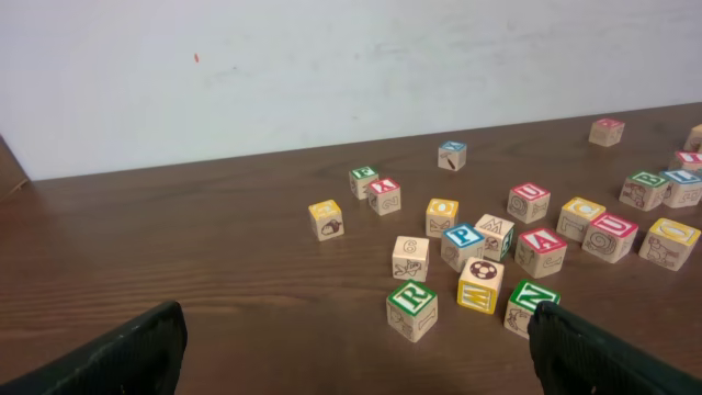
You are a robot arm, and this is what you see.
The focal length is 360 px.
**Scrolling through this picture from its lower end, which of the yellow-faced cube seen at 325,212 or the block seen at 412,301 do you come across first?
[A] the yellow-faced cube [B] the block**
[B]

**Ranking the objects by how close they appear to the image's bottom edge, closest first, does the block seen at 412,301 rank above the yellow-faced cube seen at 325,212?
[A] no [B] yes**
[B]

